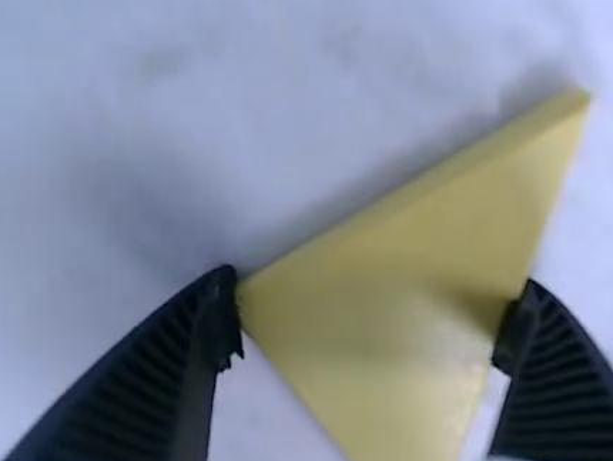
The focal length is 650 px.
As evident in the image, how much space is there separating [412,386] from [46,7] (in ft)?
0.338

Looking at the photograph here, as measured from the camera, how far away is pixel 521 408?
0.328 feet

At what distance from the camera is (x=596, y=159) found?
122 millimetres

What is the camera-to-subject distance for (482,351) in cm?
13.5

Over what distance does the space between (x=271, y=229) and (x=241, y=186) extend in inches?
0.45

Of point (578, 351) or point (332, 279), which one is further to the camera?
point (332, 279)

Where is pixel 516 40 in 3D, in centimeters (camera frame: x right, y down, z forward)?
(3.6, -3.3, 11.1)

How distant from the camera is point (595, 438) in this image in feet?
0.306

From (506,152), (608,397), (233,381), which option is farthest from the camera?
(233,381)

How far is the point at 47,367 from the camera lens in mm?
153

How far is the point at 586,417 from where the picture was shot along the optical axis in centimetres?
9.7

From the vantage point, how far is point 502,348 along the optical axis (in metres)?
0.131

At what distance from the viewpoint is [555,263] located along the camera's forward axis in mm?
135

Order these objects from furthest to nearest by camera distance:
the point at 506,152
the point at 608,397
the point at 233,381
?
the point at 233,381, the point at 506,152, the point at 608,397

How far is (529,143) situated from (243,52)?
0.054 meters

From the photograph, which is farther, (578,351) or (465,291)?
(465,291)

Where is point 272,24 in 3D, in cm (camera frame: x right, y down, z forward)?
(-0.6, -3.6, 11.1)

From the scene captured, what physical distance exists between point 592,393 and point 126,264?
0.298ft

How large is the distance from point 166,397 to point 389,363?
5.4cm

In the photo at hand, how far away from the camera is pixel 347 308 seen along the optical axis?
13.0cm

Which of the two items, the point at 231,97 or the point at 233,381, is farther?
the point at 233,381

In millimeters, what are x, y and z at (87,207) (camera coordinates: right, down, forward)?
(-45, -5, 131)

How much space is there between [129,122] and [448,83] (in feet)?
0.196
